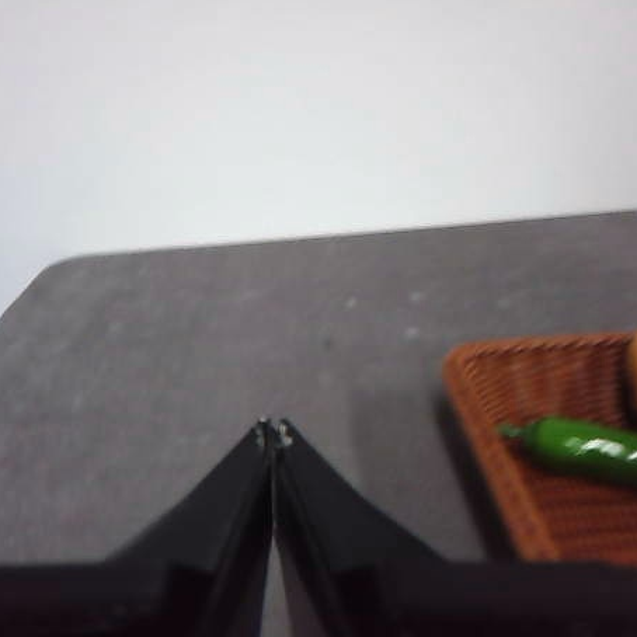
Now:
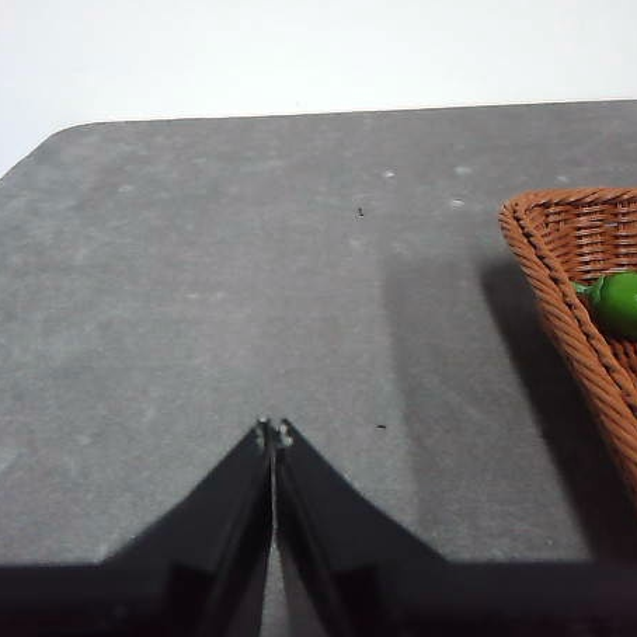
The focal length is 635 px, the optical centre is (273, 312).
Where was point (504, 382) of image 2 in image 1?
[457, 517]
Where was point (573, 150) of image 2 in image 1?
[512, 273]
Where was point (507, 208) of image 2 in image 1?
[450, 358]
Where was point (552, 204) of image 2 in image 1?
[488, 354]
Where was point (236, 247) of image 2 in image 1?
[218, 387]
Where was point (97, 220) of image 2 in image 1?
[91, 363]
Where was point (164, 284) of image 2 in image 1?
[156, 428]
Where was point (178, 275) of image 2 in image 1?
[168, 419]
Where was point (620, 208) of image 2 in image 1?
[546, 354]
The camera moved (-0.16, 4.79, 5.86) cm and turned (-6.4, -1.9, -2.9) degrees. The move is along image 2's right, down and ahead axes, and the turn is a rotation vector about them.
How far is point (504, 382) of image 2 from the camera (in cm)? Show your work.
Same point in image 1: (457, 517)
Lens distortion: small
Without the rotation = (457, 517) rotated by (6.4, 1.9, 2.9) degrees = (466, 452)
Parallax in y = 452 - 382 = 70 px
Pixels from centre = 452 - 312 = 140 px
Depth = (focal length * move down - pixels from centre * move ahead) / parallax = (635 * 4.79 - 140 * 5.86) / 70 = (3041.65 - 820.4) / 70 = 2221.25 / 70 = 31.7 cm
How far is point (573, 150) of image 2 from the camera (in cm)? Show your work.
Same point in image 1: (512, 273)
Lens distortion: small
Without the rotation = (512, 273) rotated by (6.4, 1.9, 2.9) degrees = (543, 213)
Parallax in y = 213 - 150 = 63 px
Pixels from centre = 213 - 312 = -99 px
Depth = (focal length * move down - pixels from centre * move ahead) / parallax = (635 * 4.79 - (-99) * 5.86) / 63 = (3041.65 - (-580.14)) / 63 = 3621.79 / 63 = 57.5 cm
